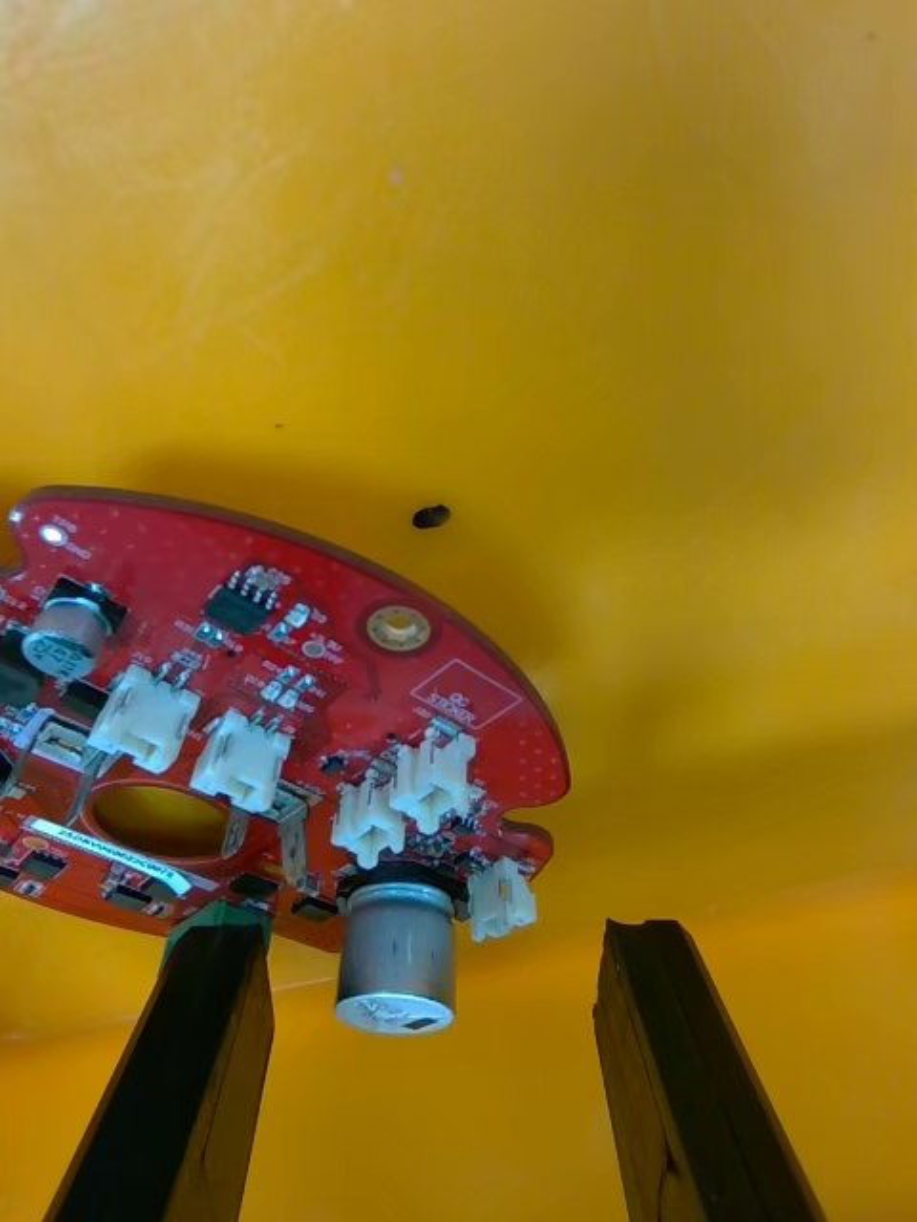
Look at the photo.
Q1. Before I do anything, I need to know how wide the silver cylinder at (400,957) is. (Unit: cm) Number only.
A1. 1.5

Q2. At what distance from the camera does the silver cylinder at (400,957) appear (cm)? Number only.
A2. 9.6

